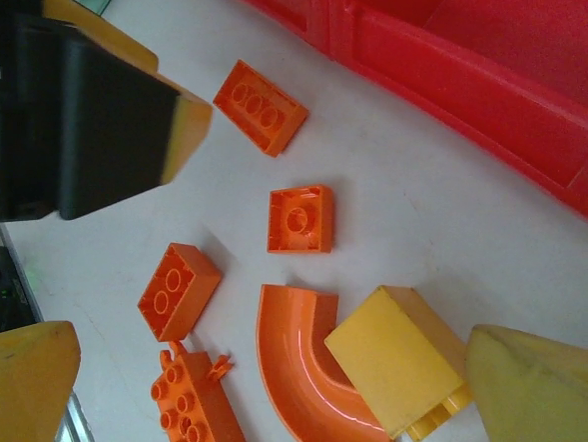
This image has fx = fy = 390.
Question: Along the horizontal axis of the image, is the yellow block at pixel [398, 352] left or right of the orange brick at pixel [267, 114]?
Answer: right

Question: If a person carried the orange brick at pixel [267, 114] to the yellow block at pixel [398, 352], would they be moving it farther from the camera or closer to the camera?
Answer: closer

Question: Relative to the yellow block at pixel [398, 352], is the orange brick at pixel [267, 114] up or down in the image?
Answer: up

